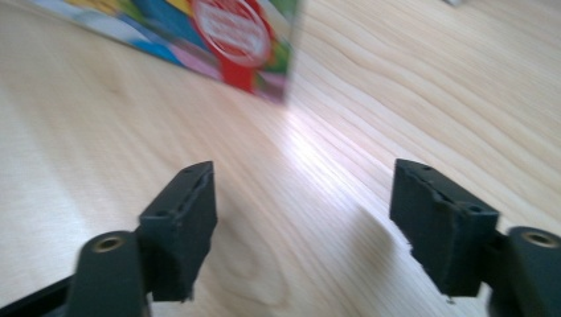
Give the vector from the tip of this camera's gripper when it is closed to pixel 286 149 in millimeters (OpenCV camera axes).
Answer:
(-6, -10, 15)

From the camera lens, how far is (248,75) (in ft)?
0.446

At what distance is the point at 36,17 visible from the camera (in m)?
0.162

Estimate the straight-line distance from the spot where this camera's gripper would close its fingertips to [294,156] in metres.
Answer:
0.015

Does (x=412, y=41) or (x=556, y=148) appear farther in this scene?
(x=412, y=41)

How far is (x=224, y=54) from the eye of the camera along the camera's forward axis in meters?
0.133

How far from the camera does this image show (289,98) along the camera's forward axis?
0.142 m

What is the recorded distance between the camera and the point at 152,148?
12.3 cm

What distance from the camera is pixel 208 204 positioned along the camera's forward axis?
85mm

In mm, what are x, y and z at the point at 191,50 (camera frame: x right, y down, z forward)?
(-43, -52, 139)

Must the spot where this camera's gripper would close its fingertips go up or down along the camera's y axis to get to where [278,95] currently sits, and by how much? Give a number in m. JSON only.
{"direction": "up", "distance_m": 0.036}

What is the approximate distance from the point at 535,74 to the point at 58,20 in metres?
0.271

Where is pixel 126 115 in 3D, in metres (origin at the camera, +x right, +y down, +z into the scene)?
(-0.070, -0.020, 0.131)

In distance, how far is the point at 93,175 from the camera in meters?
0.115

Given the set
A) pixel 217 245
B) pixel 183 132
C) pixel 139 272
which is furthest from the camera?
pixel 183 132

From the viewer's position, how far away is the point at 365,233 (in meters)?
0.110

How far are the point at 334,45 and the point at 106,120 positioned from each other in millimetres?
124

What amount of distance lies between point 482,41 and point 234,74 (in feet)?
0.501

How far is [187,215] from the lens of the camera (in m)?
0.069

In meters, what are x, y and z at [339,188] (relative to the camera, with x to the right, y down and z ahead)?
(0.024, 0.012, 0.119)

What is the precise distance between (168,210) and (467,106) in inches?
5.95

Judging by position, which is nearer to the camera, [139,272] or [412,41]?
[139,272]

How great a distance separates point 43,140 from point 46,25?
0.267ft

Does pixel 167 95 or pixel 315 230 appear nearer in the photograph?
pixel 315 230

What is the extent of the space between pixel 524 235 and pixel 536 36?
185mm

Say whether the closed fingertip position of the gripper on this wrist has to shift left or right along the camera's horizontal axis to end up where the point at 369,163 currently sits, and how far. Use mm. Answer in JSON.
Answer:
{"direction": "right", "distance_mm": 30}

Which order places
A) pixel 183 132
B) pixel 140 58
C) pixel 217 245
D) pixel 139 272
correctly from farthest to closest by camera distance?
pixel 140 58
pixel 183 132
pixel 217 245
pixel 139 272
